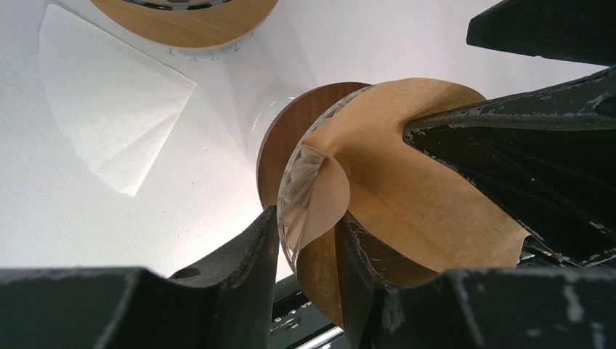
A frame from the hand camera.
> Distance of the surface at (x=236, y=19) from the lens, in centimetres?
Roughly 17 centimetres.
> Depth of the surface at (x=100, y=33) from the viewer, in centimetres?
Close to 25 centimetres.
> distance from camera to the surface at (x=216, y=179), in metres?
Maybe 0.30 metres.
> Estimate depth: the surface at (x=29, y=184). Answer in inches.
I'd estimate 10 inches.
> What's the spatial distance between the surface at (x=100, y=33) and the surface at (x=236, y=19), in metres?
Roughly 0.15 metres.
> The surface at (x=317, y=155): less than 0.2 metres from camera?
yes
